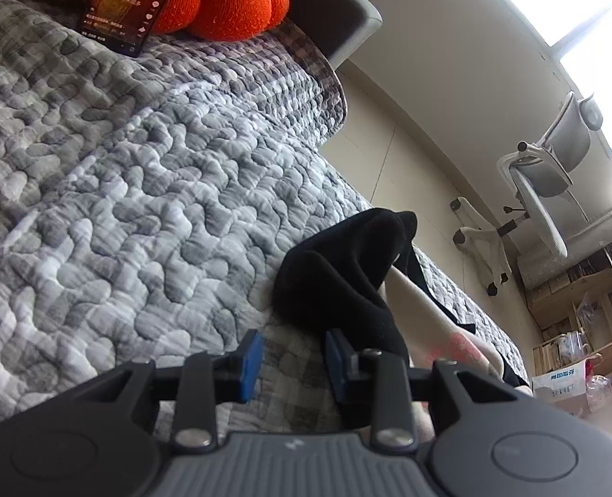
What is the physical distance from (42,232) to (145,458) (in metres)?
0.143

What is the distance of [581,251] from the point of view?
5.664ft

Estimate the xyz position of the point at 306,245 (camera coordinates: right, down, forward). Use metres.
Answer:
(0.000, -0.002, 0.224)

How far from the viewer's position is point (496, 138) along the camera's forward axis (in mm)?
1822

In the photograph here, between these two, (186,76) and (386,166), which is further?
(386,166)

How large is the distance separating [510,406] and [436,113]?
2.138 m

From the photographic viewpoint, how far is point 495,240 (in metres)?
1.650

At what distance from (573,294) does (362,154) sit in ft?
5.755

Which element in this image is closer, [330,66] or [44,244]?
[44,244]

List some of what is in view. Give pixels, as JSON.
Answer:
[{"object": "black sleeve", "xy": [345, 273]}]

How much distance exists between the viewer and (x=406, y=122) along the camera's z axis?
6.426 ft

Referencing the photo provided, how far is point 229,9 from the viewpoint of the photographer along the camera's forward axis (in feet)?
0.993

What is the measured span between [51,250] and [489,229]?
1916 mm

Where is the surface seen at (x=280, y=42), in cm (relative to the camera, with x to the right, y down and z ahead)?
(-3.9, -33.8, 49.2)

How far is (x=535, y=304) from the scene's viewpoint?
1.958 m

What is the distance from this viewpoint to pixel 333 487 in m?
0.049

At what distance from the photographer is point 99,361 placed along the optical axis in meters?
0.125

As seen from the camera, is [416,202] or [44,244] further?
[416,202]
